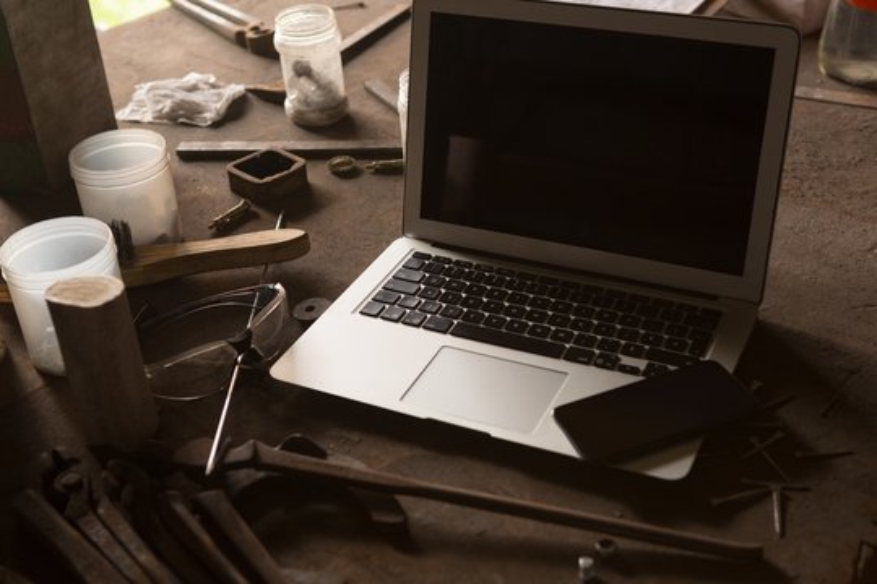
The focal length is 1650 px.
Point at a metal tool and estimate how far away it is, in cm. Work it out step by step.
Position in the image: (452, 493)
Endpoints: (179, 450), (759, 552)
Span in the image = √((759 − 179)² + (552 − 450)²) = 589 px
Physical span ≈ 40.3 cm
Distance from the camera = focal length × physical span ÷ span in the image = 1650 × 40.3 ÷ 589 = 112.9 cm
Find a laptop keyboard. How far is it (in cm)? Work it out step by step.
Position in the image: (544, 313)
Endpoints: (379, 291), (710, 343)
Span in the image = √((710 − 379)² + (343 − 291)²) = 335 px
Physical span ≈ 25.8 cm
Distance from the camera = focal length × physical span ÷ span in the image = 1650 × 25.8 ÷ 335 = 127.1 cm
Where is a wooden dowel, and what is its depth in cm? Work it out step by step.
Position in the image: (103, 360)
Endpoints: (78, 278), (129, 448)
Span in the image = √((129 − 78)² + (448 − 278)²) = 177 px
Physical span ≈ 12.6 cm
Distance from the camera = focal length × physical span ÷ span in the image = 1650 × 12.6 ÷ 177 = 117.5 cm
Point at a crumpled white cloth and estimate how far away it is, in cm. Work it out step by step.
Position in the image: (181, 101)
Endpoints: (116, 112), (244, 91)
Span in the image = √((244 − 116)² + (112 − 91)²) = 130 px
Physical span ≈ 13.8 cm
Distance from the camera = focal length × physical span ÷ span in the image = 1650 × 13.8 ÷ 130 = 175.2 cm
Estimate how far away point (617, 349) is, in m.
1.23
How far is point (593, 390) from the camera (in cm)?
120.3
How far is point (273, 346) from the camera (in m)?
1.30
